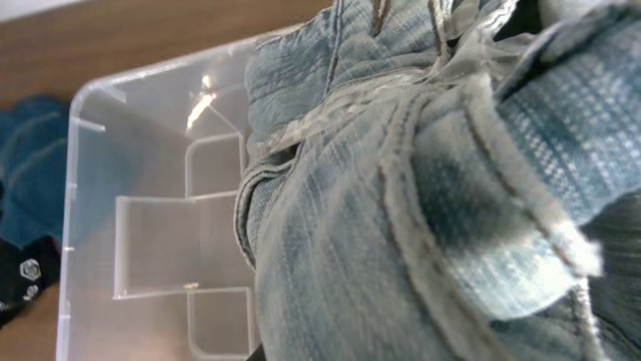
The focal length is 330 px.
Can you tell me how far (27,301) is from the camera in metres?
0.40

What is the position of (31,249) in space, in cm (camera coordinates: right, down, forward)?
(-36.1, 8.8, 40.6)

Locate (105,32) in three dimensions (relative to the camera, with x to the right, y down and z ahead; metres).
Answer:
(-0.314, -0.217, 0.477)

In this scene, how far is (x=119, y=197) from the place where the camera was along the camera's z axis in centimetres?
29.0

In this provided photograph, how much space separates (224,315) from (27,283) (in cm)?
26.2

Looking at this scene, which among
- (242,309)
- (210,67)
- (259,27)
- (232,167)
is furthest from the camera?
(259,27)

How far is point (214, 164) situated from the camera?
38.0cm

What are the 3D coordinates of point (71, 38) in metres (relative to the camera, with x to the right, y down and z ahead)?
(-0.378, -0.216, 0.494)

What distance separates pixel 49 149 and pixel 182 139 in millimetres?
157

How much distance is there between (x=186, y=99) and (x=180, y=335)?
244mm

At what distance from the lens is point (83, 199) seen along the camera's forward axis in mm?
261

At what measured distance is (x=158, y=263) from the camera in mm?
319

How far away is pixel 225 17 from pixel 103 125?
222 mm

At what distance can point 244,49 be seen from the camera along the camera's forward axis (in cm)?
24.0

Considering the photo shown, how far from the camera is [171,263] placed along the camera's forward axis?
335 millimetres

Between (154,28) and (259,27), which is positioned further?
(154,28)

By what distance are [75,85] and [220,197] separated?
1.018 feet

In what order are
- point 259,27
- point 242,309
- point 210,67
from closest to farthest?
point 210,67
point 242,309
point 259,27

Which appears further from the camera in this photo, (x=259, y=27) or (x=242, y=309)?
(x=259, y=27)

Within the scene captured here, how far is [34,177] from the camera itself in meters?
0.36

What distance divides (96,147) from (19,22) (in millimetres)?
458

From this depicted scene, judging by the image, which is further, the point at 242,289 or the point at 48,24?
the point at 48,24

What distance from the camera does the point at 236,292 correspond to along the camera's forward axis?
1.138ft
